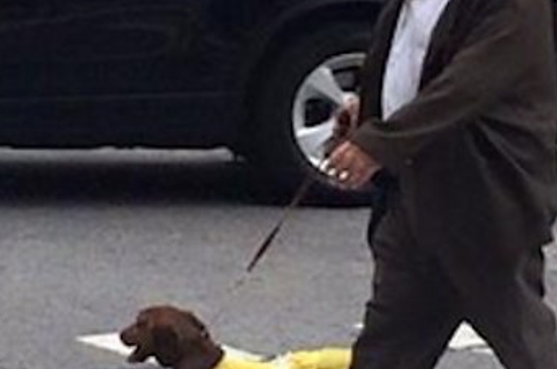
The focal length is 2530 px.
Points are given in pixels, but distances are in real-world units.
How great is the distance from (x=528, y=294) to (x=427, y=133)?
1.77ft

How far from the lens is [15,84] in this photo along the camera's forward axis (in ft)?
33.8

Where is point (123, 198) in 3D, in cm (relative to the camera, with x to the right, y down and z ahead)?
(-67, 6, 1097)

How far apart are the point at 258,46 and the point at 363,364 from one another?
173 inches

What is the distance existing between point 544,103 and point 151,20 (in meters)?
4.53

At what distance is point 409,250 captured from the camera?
6.09 metres

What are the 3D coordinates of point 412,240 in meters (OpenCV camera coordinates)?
(0.32, 0.14, 6.07)

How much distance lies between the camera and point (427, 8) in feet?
19.6

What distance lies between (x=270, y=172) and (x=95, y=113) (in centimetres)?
80

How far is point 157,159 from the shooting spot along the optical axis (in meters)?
12.2

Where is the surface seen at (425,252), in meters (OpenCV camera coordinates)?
(0.35, 0.16, 6.04)

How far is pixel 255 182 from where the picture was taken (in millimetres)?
10813

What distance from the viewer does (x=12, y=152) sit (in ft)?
40.0

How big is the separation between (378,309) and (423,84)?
58cm

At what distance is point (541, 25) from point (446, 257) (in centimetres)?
59

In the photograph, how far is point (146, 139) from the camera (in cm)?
1048

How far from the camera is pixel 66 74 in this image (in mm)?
10338

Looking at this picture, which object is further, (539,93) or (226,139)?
(226,139)

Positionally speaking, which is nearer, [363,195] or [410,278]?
[410,278]

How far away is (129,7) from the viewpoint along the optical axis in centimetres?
1031

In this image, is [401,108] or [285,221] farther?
[285,221]
